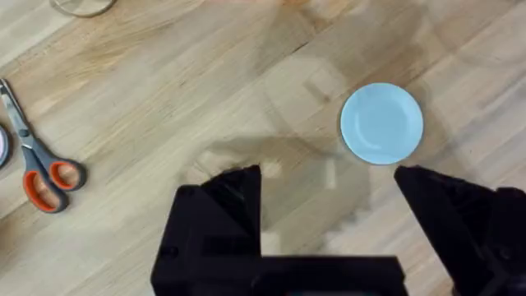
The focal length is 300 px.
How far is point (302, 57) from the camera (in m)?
0.43
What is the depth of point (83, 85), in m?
0.43
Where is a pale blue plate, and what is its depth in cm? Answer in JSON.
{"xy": [380, 119], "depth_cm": 42.1}
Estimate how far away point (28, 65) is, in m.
0.43
